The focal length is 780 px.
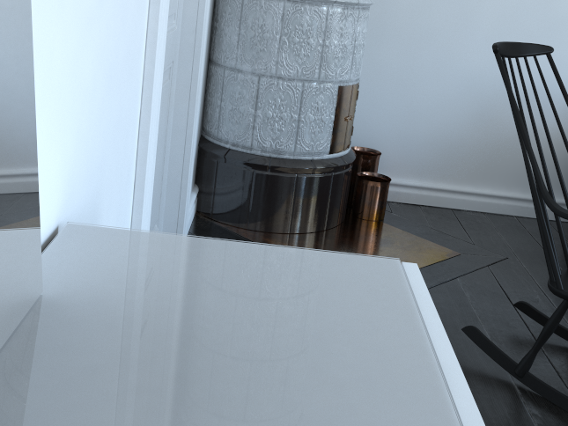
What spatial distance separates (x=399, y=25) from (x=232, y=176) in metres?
1.20

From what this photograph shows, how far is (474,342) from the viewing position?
2640 mm

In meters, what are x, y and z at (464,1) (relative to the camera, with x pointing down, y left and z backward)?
(-1.06, -0.90, -3.77)

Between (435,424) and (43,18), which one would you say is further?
(435,424)

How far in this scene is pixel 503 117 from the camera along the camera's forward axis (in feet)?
13.0

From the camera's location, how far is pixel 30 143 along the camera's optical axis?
891mm

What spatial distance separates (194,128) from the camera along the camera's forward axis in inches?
114

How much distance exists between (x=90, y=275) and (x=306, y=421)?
128 inches

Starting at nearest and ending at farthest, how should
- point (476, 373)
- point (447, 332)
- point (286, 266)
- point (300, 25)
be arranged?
point (476, 373) → point (447, 332) → point (300, 25) → point (286, 266)

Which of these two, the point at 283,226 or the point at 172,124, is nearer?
the point at 172,124

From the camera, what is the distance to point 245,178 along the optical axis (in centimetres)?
335

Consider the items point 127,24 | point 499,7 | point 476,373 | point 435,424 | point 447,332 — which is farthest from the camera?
point 435,424

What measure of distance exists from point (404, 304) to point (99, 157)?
8.64m

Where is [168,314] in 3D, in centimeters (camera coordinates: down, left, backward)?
(127, 145, -1004)

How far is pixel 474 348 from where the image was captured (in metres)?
2.61

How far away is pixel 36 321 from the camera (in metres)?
9.76

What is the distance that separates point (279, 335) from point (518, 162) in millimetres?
6319

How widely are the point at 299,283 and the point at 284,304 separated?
325 millimetres

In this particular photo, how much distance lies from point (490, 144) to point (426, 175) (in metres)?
0.37

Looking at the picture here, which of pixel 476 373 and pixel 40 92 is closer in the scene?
pixel 40 92

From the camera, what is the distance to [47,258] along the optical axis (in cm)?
998

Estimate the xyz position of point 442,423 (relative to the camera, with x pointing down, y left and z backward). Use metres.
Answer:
(2.45, -1.86, -9.22)

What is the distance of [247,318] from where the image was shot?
10.0 metres
